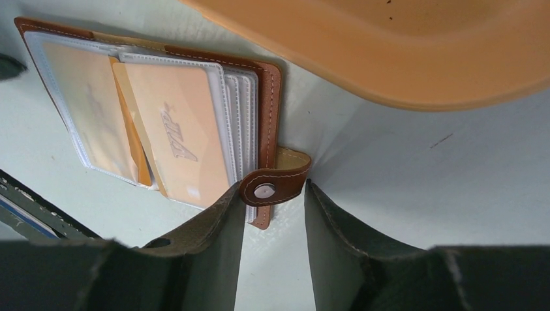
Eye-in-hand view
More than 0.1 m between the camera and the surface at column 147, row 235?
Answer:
Yep.
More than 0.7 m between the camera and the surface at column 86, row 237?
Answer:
Nope.
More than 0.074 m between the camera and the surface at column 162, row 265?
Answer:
Nope.
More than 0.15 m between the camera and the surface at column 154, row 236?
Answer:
Yep.
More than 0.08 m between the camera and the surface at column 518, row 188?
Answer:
Yep.
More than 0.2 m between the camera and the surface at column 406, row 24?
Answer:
Nope.
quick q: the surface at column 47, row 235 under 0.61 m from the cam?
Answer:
Yep.
